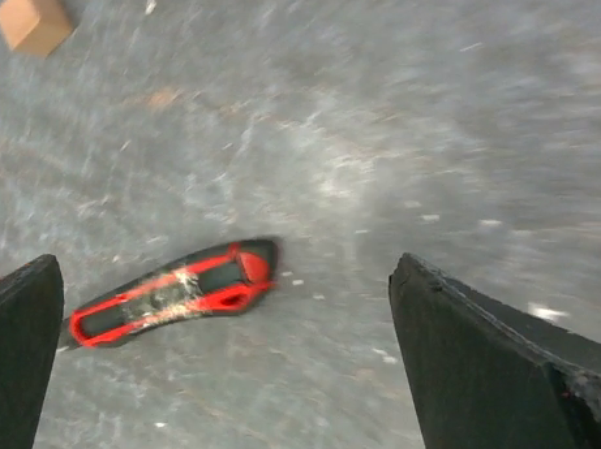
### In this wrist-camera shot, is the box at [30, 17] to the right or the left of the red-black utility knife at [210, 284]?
left

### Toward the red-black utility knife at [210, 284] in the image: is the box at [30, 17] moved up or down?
down

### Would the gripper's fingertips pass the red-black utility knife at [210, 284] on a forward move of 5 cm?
no

